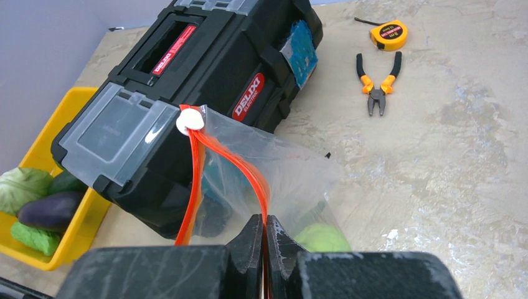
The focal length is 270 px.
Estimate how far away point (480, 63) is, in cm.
44.1
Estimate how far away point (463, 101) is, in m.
0.421
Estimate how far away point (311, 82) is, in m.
0.526
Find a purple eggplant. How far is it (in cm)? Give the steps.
Pixel: (47, 214)
Edge pixels: (23, 205), (75, 213)
Span in pixels = sqrt((75 - 23)^2 + (213 - 205)^2) = 53 px
True span ≈ 9.2 cm
Depth = focal length * true span / span in pixels = 270 * 9.2 / 53 = 46.9 cm
